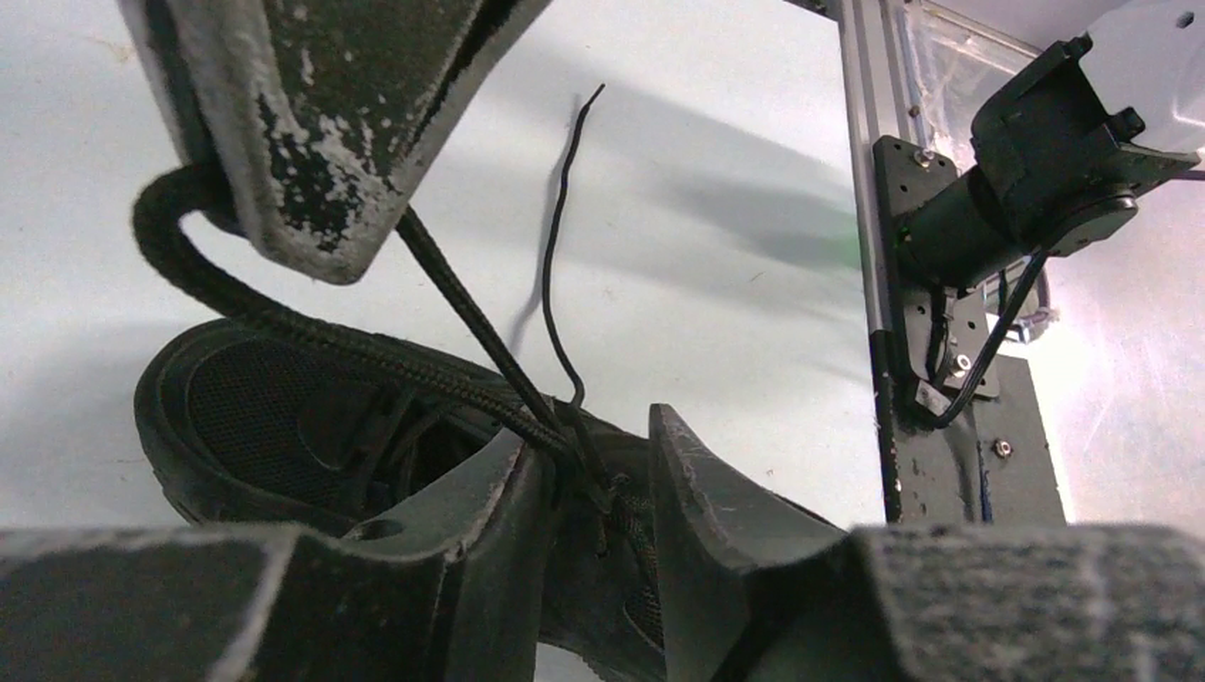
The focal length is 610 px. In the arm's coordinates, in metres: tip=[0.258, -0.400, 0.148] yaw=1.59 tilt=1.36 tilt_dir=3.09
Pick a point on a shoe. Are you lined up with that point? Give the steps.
Shoe: pixel (286, 439)
Spot straight below the gripper: (509, 518)
Offset right in the image: about -0.082 m
Offset up in the image: about 0.009 m
Image right, in the arm's axes = (cos(yaw), sin(yaw)) = (cos(1.59), sin(1.59)) = (-0.019, 1.000)
Image up, in the arm's axes = (-sin(yaw), cos(yaw)) = (-1.000, -0.019)
Move = offset right * image right + offset up * image up = -0.082 * (-0.019, 1.000) + 0.009 * (-1.000, -0.019) = (-0.007, -0.082) m
Goal = tip + move = (0.258, -0.400) + (-0.007, -0.082) = (0.251, -0.482) m
Distance to move = sqrt((-0.007)^2 + (-0.082)^2) = 0.082 m
Lined up (within 0.02 m)? 0.082 >= 0.02, so no
